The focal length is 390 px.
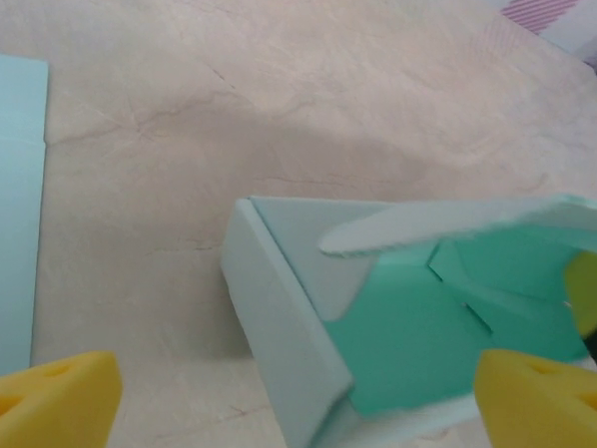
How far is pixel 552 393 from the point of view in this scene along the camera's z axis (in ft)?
0.23

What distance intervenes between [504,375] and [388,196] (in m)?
0.20

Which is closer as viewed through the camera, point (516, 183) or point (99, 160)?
point (99, 160)

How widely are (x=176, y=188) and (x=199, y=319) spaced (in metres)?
0.07

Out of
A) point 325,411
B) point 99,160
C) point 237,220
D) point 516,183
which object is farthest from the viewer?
point 516,183

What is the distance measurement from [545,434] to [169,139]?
7.87 inches

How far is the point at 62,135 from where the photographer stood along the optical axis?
184 mm

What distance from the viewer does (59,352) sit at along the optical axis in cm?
15.3

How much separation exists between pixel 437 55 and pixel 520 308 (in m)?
0.28

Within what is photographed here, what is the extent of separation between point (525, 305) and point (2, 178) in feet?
0.85

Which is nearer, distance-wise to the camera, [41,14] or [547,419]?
[547,419]

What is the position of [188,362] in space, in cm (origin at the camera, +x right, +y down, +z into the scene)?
(-5.0, 6.2, 17.5)

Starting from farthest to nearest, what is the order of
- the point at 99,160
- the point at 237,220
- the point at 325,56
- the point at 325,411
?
the point at 325,56 > the point at 99,160 > the point at 237,220 > the point at 325,411

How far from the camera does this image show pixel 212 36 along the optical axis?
25.3 cm

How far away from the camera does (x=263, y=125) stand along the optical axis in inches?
9.70

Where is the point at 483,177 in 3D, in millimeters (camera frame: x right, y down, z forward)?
(164, -41, 347)

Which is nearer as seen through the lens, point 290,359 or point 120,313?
point 290,359

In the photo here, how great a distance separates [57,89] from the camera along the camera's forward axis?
19.1cm

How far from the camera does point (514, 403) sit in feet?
0.26

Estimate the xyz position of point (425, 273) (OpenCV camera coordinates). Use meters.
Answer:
(0.080, 0.031, 0.247)

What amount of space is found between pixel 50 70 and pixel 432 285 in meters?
0.24

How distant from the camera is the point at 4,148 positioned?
0.555 feet

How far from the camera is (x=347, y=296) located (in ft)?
0.38
